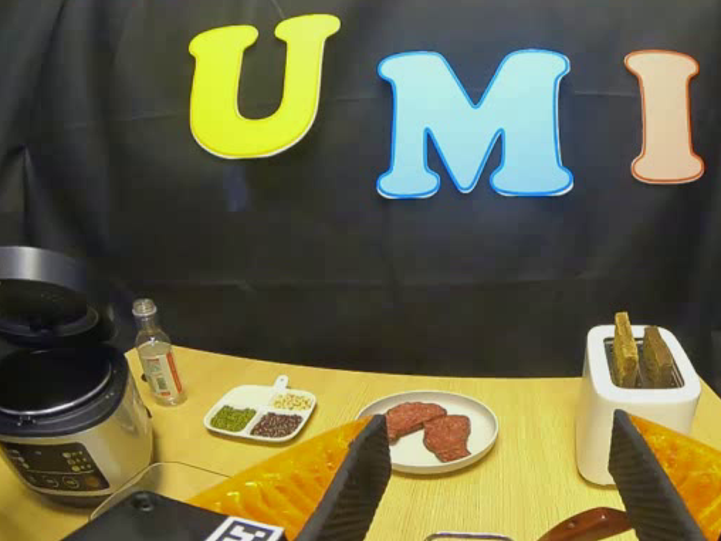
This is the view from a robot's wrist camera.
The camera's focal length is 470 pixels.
As far as I can tell, the worktop located at (552, 509) is 419mm from the camera.
Straight-line distance, the surface at (572, 57) to the worktop located at (552, 509): 860mm.
Taking depth into account, the surface at (334, 315) and the surface at (466, 146) are 448mm apart.
The distance from the surface at (720, 418) to the surface at (304, 37) is 1041mm.
